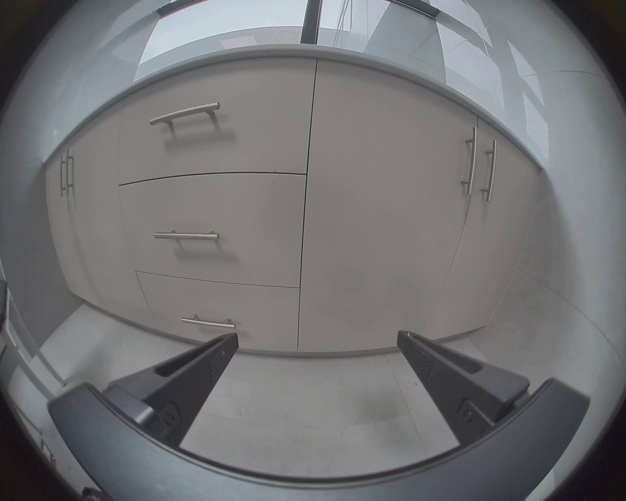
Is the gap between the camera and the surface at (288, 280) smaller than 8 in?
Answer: No.
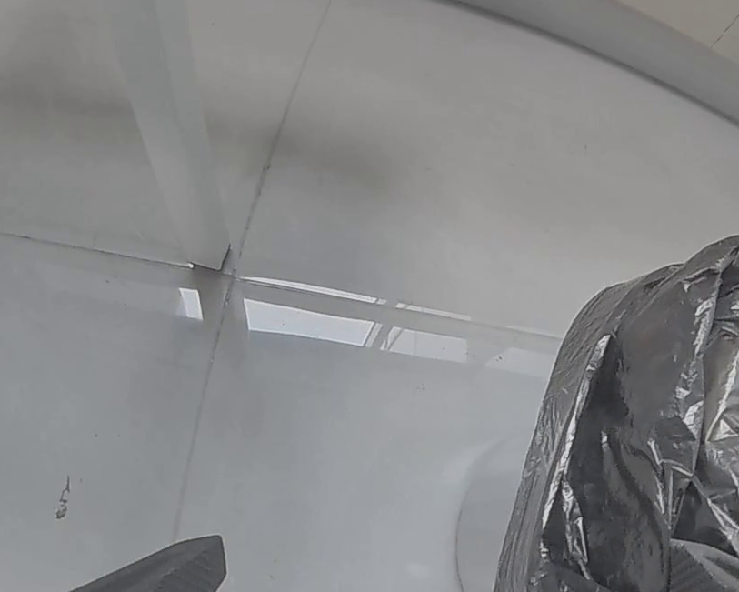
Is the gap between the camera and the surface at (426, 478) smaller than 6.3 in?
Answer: No.
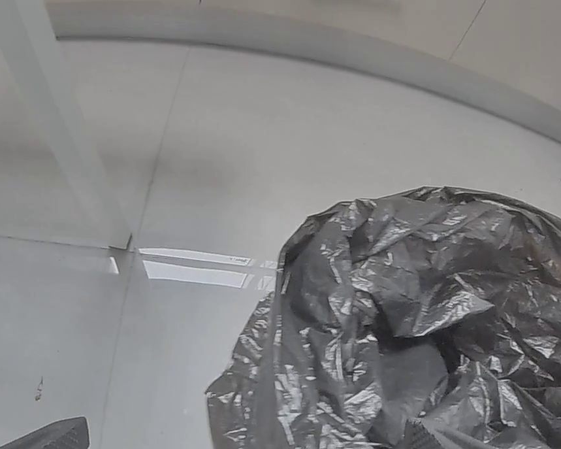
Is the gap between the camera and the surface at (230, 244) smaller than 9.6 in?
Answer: No.
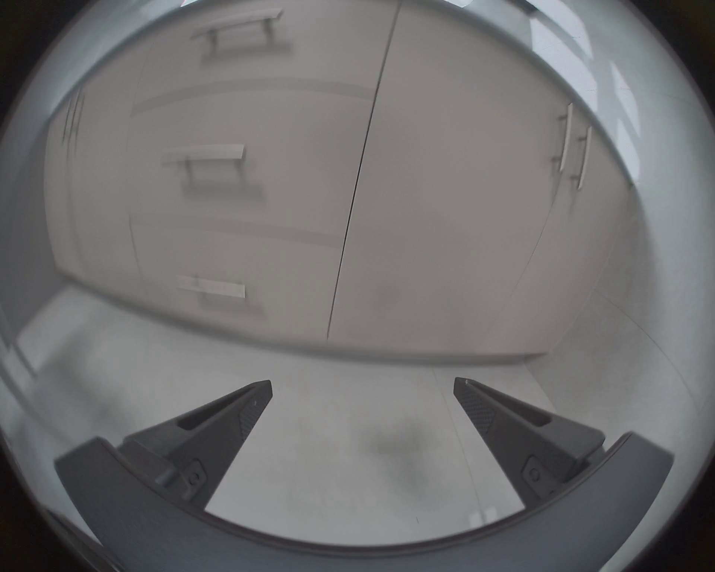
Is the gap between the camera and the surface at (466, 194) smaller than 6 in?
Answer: No.
